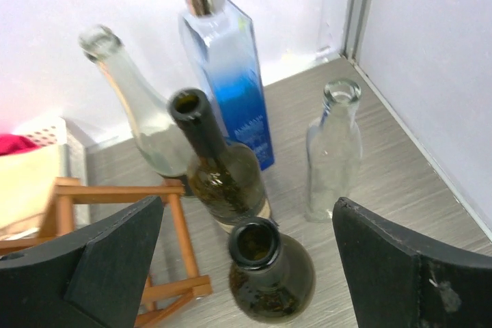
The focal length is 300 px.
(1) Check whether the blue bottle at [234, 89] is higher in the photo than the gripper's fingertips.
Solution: Yep.
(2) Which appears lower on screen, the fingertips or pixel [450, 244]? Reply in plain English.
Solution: Pixel [450, 244] is lower in the photo.
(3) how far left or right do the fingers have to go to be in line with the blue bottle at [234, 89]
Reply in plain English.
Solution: The lateral move that lines the hand up with the blue bottle at [234, 89] is 1.4 centimeters left.
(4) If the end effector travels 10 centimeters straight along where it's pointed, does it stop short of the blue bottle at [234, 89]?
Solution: yep
